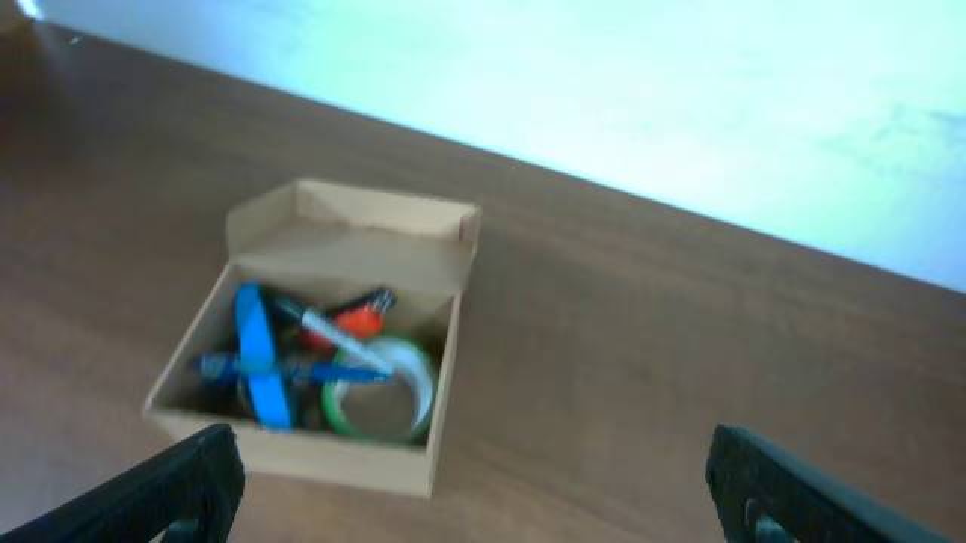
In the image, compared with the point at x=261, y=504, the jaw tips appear higher.
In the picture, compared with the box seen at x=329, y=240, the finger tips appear lower.
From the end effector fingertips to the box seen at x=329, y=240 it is 40.5cm.
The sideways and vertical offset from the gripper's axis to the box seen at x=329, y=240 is 14.5cm left and 9.8cm down.
